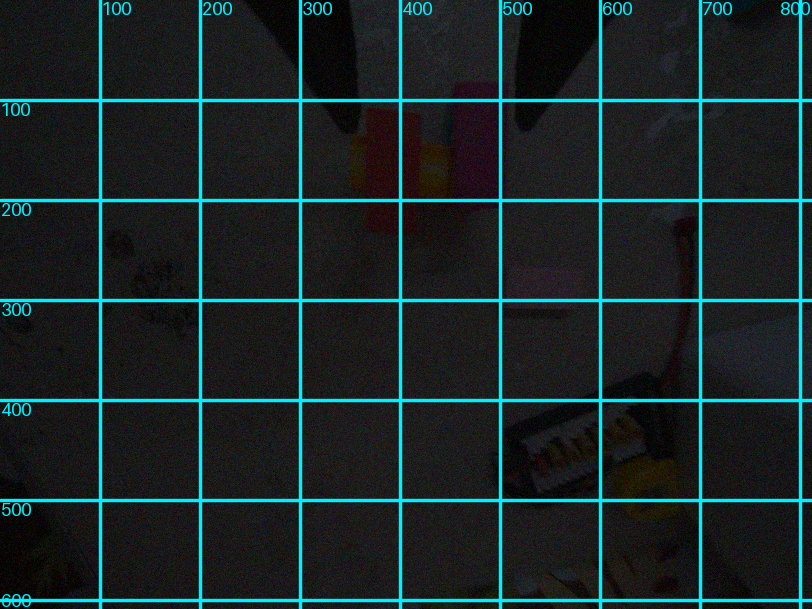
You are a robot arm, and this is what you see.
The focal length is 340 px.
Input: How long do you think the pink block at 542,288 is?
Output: Around 66 millimeters
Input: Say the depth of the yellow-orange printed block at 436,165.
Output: Around 201 millimeters
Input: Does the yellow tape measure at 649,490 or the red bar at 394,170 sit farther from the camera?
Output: The yellow tape measure
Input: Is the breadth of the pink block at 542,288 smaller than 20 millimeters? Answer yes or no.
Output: No
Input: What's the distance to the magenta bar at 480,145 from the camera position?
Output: Around 186 millimeters
